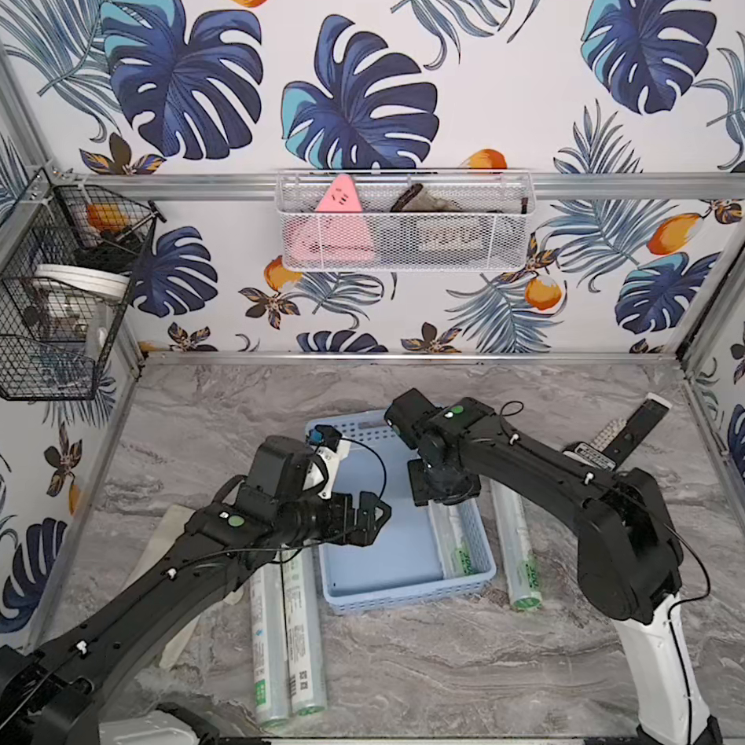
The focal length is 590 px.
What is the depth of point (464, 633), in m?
0.879
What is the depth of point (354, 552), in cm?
94.0
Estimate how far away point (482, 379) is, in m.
1.207
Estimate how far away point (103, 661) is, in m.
0.446
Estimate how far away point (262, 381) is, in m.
1.203
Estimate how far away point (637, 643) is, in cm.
60.3
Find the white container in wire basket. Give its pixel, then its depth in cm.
(93, 306), 81.8 cm
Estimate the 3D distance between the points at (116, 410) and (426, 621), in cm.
76.7
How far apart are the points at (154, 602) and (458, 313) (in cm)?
87.3
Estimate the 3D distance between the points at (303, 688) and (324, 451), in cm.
32.5
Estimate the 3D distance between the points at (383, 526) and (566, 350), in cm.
71.2
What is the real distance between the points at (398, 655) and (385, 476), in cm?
34.2
